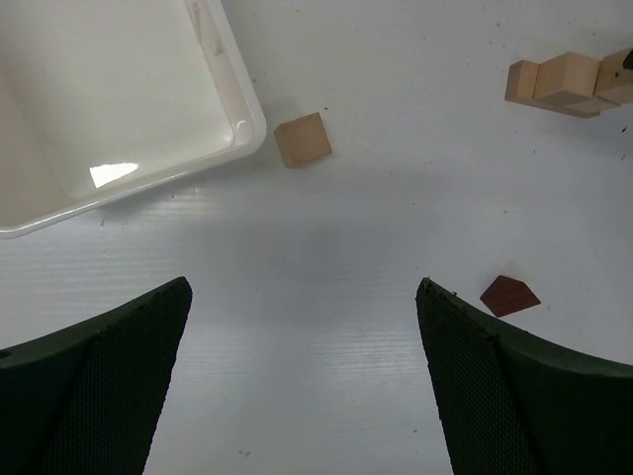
Which direction, right or left, would a camera pan that heads toward the maroon block at pixel 509,295?
Answer: right
If the arm slides the maroon block at pixel 509,295 to the right in the image, does that move it away from or toward the loose tan cube at pixel 301,138?
Answer: away from
Looking from the bottom of the picture upward, is the loose tan cube at pixel 301,138 seen earlier than the maroon block at pixel 509,295?
Answer: no
